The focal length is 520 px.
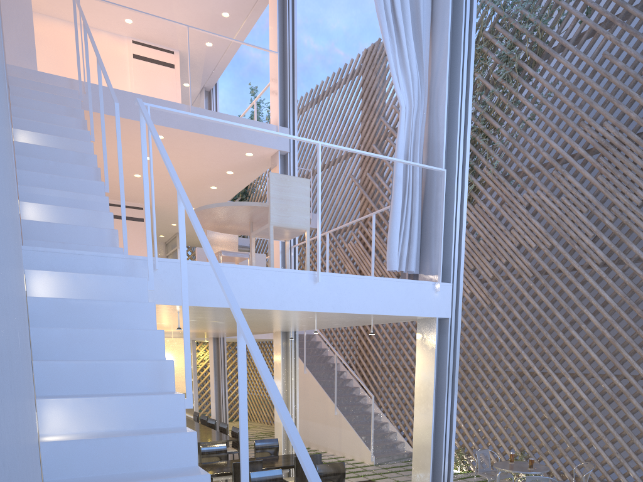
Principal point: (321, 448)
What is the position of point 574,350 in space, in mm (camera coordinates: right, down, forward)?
(1858, -720, 3789)

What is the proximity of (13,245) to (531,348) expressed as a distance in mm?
4032

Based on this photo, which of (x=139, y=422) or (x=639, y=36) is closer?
(x=139, y=422)

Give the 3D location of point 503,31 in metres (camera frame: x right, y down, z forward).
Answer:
(1.41, -3.23, 3.99)

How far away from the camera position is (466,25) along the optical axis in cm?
233

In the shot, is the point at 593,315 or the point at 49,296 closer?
the point at 49,296

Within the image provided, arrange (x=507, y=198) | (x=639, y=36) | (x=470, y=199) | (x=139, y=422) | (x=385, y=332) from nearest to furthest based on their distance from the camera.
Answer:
(x=139, y=422) → (x=639, y=36) → (x=507, y=198) → (x=470, y=199) → (x=385, y=332)

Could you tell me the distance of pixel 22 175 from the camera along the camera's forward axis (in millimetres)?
2313

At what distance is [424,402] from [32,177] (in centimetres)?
210

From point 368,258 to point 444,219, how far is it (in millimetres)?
3157

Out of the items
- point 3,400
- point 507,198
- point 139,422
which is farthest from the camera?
point 507,198

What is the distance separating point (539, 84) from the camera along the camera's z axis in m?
5.26

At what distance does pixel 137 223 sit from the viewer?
5289mm

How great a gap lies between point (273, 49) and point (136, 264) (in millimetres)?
3044

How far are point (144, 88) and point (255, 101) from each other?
1024 mm

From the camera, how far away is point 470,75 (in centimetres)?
238

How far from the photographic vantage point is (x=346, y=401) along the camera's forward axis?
5599 mm

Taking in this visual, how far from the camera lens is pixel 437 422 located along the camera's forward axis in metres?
2.69

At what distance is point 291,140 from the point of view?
3.91 metres

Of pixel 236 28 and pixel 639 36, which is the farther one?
pixel 236 28

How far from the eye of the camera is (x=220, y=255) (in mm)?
2828

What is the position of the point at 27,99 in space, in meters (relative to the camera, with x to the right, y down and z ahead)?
(-1.60, -1.90, 2.82)

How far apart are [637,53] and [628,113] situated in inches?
13.3
